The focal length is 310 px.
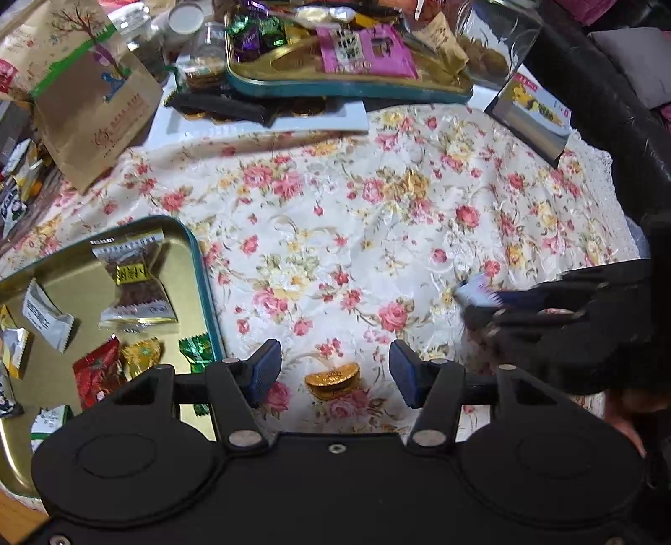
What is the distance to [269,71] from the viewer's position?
0.235m

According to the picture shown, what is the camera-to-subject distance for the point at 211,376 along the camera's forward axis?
0.087m

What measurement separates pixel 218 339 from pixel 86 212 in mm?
180

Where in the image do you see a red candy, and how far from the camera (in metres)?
(97, 373), 0.163 metres

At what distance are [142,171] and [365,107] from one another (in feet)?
0.762

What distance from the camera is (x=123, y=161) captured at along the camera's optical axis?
0.809 ft

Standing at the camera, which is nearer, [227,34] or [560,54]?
[227,34]

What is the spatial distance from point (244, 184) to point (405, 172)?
14.6cm

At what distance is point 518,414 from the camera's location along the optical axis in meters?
0.062

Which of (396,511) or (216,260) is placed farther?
(216,260)

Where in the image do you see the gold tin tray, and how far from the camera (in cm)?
(197, 268), 20.3 cm

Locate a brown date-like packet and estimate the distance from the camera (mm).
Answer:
(134,289), 193 mm

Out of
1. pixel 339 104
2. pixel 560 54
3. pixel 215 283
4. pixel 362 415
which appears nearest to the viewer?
pixel 362 415

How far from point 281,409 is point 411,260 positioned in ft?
0.503

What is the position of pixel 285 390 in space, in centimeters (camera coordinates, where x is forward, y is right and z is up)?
(20.8, -3.7, -8.3)

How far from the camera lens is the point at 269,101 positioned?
26.6 cm

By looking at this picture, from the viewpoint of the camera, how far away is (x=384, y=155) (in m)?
0.285

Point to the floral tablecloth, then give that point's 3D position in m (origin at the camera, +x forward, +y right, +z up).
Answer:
[357,218], at (0.261, 0.015, 0.046)

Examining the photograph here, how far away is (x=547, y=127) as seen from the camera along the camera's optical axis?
12.08 inches

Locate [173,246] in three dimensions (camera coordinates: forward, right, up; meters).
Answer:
(0.233, -0.137, 0.022)

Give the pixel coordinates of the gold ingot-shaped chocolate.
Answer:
(334,380)

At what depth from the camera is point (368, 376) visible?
215 mm
